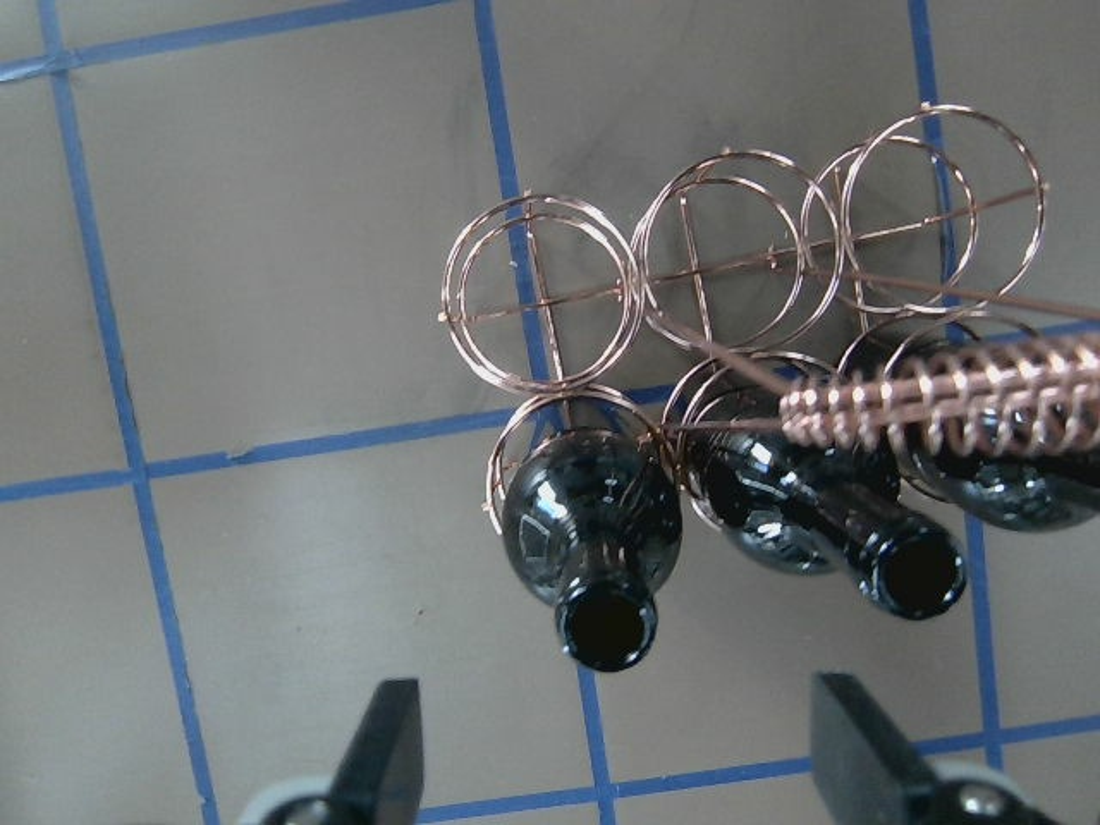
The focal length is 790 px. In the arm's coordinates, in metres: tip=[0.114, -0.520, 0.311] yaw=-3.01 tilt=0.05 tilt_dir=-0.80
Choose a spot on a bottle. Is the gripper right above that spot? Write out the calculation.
Bottle: pixel (590, 516)
Spot straight below the gripper: (605, 621)
Error right in the image ≈ -0.004 m
Error up in the image ≈ 0.019 m
Image right, in the arm's axes = (cos(yaw), sin(yaw)) = (cos(-3.01), sin(-3.01)) = (-0.991, -0.131)
Image up, in the arm's axes = (-sin(yaw), cos(yaw)) = (0.131, -0.991)
Move = error right * image right + error up * image up = -0.004 * (-0.991, -0.131) + 0.019 * (0.131, -0.991) = (0.006, -0.018) m
New position = tip + move = (0.114, -0.520) + (0.006, -0.018) = (0.120, -0.538) m
Length of the move = sqrt(0.006^2 + (-0.018)^2) = 0.019 m
Lined up (within 0.02 m)? 0.019 < 0.02, so yes
